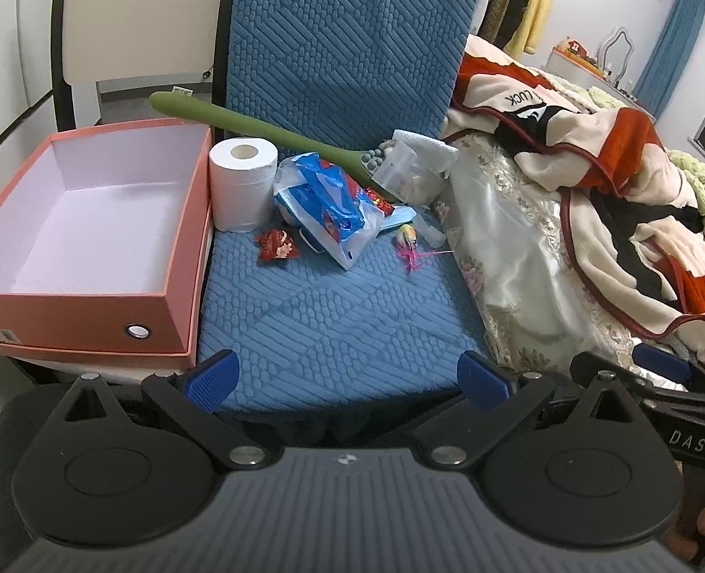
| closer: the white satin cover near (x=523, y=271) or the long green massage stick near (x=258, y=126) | white satin cover |
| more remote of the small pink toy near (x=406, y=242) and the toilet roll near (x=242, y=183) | small pink toy |
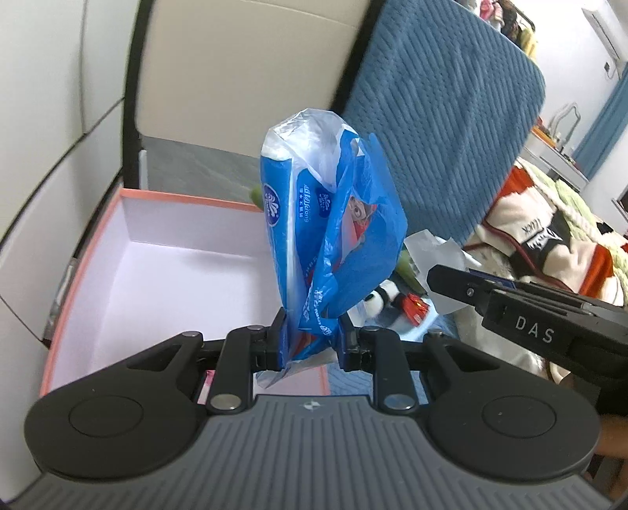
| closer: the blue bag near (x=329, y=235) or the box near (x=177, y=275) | blue bag |
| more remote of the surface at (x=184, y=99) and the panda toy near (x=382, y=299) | panda toy near (x=382, y=299) |
